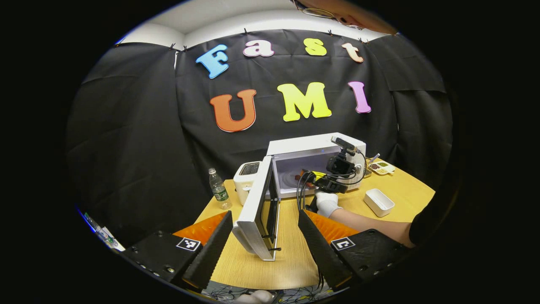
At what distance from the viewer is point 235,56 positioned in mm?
679

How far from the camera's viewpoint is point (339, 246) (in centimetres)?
6.1

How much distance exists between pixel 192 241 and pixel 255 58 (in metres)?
1.03

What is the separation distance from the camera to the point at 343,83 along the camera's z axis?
73.6 centimetres

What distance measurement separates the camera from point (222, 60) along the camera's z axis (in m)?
0.67

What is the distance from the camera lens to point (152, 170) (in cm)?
54.3

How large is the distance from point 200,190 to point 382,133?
58.66 inches

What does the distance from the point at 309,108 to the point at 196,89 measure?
763 millimetres

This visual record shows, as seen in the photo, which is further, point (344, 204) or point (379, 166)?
point (379, 166)

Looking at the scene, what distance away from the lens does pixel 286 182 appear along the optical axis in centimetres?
63.2

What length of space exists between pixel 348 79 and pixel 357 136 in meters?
0.49

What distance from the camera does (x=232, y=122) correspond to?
79.1 cm

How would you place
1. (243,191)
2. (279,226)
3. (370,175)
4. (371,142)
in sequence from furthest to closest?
1. (371,142)
2. (370,175)
3. (243,191)
4. (279,226)

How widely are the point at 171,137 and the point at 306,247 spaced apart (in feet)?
2.95

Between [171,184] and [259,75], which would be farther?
[259,75]

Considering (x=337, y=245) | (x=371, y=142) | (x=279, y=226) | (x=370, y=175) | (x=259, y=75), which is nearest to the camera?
(x=337, y=245)

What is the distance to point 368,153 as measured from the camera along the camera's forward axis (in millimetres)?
850

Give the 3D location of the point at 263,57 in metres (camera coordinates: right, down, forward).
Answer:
(-0.036, -0.757, 0.700)

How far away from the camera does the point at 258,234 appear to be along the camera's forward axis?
7.22 inches

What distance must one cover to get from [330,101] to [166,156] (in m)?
1.12

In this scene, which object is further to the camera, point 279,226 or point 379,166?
point 379,166

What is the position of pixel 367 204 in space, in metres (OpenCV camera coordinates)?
(0.378, 0.215, 0.380)

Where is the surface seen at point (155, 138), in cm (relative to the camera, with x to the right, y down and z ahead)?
(-64.0, -10.6, 56.3)
